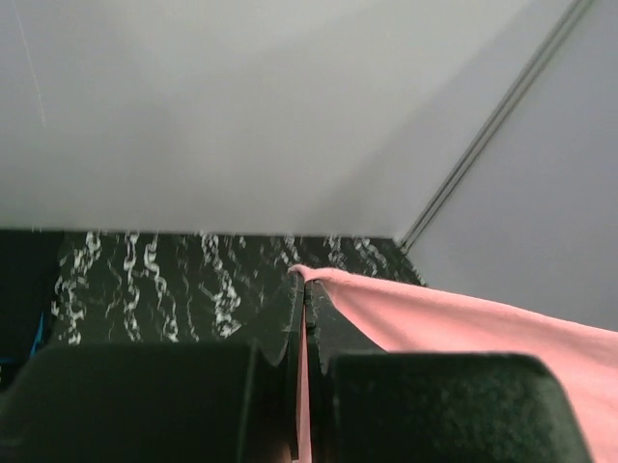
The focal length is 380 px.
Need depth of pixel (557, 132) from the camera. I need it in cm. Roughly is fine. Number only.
85
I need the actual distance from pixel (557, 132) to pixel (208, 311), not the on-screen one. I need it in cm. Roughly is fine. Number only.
87
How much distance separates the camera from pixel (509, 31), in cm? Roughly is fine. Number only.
81
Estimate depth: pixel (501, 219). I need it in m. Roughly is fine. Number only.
0.97
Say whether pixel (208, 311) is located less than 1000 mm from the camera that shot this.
yes
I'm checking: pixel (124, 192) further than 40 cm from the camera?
yes
